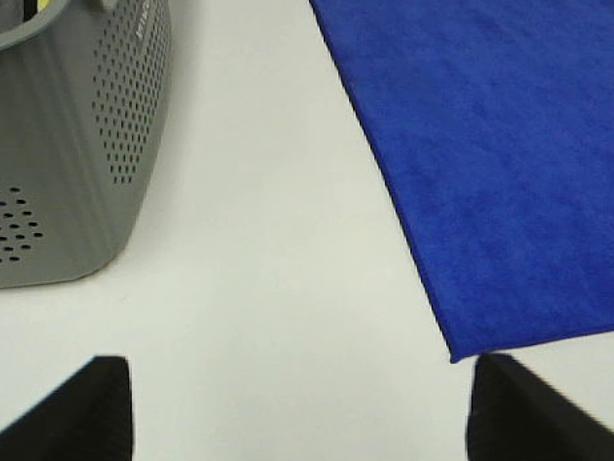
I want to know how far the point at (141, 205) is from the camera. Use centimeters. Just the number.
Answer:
48.5
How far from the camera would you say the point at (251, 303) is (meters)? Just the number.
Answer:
0.431
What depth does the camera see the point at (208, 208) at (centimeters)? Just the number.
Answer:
48.3
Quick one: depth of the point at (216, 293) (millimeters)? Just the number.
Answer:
435
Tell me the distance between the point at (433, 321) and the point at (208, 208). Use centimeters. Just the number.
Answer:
18.1
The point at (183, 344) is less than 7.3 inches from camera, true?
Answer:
no
